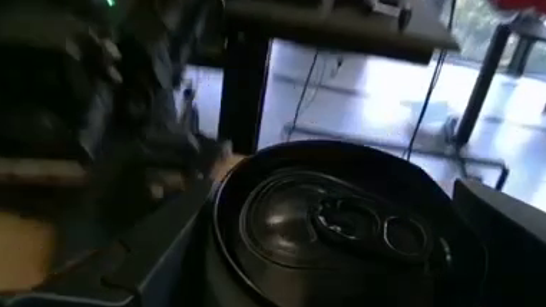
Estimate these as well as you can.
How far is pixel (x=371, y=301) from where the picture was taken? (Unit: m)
approximately 0.078m
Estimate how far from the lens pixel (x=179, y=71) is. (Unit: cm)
approximately 46.3cm
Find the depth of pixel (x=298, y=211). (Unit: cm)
approximately 9.1cm
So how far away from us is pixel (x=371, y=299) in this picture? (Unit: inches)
approximately 3.1in
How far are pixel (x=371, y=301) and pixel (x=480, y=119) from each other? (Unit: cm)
approximately 298.3cm
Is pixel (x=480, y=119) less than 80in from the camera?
no
